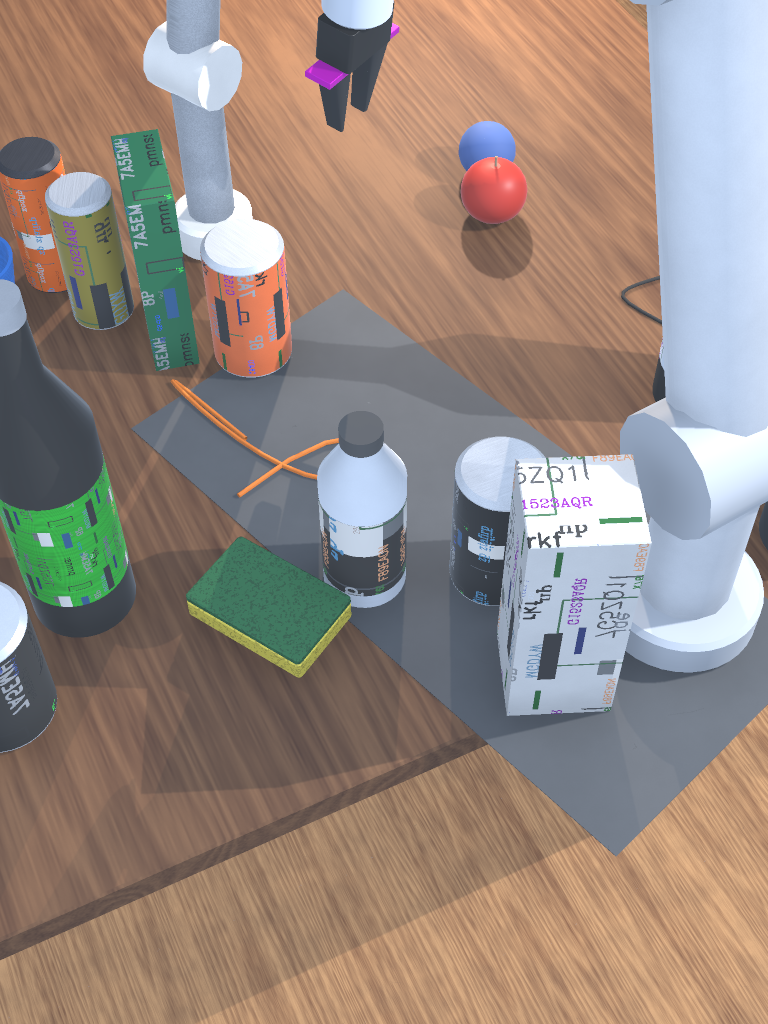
distance from camera to the surface at (36,617)?
The camera is 1.029 m from the surface at (36,617).

What's the distance to the sponge at (269,606) from the camera position?
It's roughly 1.004 m from the lens.

Need depth of the bottle at (363,513) from the camera.
Roughly 0.942 m.

The can at (247,297) vs the surface at (382,430): is the first one farther from the camera? Yes or no?
Yes

